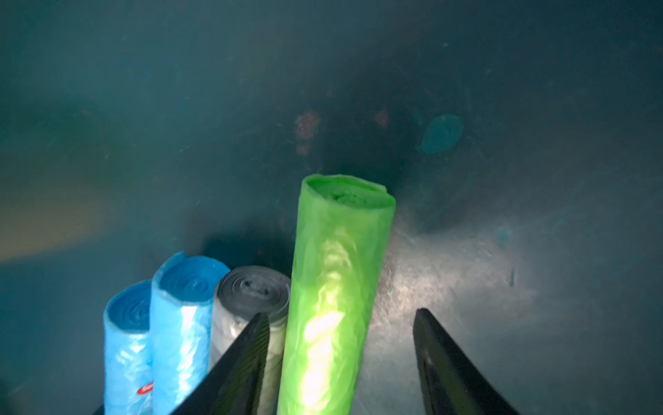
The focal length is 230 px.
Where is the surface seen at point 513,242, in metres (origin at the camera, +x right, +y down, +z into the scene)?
(0.086, 0.020, 0.108)

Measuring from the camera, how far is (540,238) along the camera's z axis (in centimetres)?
10.5

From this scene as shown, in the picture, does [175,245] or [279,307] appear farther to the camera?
[175,245]

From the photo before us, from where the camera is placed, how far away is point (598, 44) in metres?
0.09

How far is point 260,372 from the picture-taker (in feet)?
0.28

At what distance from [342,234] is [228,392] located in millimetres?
55

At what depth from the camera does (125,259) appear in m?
0.20

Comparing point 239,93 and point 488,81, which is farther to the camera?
point 239,93

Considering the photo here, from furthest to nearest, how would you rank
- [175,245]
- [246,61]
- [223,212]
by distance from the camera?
1. [175,245]
2. [223,212]
3. [246,61]

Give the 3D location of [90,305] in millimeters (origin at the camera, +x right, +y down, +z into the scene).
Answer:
(-244, 102, 236)

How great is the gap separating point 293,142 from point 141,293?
165mm

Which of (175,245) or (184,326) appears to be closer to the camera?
(184,326)

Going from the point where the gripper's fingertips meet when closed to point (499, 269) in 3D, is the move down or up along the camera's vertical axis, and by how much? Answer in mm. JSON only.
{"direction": "up", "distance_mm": 19}

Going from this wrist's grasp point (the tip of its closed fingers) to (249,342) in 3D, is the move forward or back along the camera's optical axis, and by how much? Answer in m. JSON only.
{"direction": "back", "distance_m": 0.019}

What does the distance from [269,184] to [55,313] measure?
329 millimetres

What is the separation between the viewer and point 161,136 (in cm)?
15.8

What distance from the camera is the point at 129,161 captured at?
17.2cm

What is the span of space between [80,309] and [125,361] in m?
0.14

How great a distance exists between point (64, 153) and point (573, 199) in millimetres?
340

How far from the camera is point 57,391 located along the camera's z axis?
1.031 feet

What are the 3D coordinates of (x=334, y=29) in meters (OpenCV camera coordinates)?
(0.002, -0.075, 0.111)

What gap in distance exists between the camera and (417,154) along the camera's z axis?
0.11m

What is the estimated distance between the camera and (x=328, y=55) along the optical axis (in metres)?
0.11

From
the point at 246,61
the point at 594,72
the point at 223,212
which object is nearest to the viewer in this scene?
the point at 594,72

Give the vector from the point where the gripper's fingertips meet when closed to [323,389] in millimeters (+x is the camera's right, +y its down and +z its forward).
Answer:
(-9, 34, 16)

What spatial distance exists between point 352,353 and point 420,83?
0.12 m

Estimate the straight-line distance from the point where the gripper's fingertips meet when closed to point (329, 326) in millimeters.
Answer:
9
